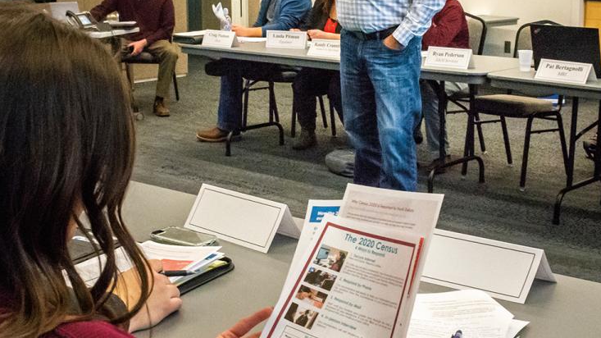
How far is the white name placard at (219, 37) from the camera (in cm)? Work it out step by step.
Opposite edges: (202, 38), (237, 40)
True size ~ 20.1 cm
Size in pixels = sqrt((237 - 202)**2 + (40 - 38)**2) = 35 px
Focal length ~ 830 px
Depth = focal length * true size / size in pixels = 830 * 20.1 / 35 = 476.7 cm
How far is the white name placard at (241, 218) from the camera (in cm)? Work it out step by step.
Opposite edges: (193, 203), (278, 231)
True size ~ 17.5 cm
Size in pixels = sqrt((278 - 193)**2 + (231 - 203)**2) = 89 px
Depth = focal length * true size / size in pixels = 830 * 17.5 / 89 = 163.2 cm
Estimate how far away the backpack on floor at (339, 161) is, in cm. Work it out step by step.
Opposite edges: (324, 162), (354, 162)
True size ~ 16.2 cm
Size in pixels = 354 - 324 = 30 px
Depth = focal length * true size / size in pixels = 830 * 16.2 / 30 = 448.2 cm
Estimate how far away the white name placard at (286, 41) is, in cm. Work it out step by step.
Opposite edges: (265, 39), (307, 40)
True size ~ 24.0 cm
Size in pixels = sqrt((307 - 265)**2 + (40 - 39)**2) = 42 px
Depth = focal length * true size / size in pixels = 830 * 24.0 / 42 = 474.3 cm
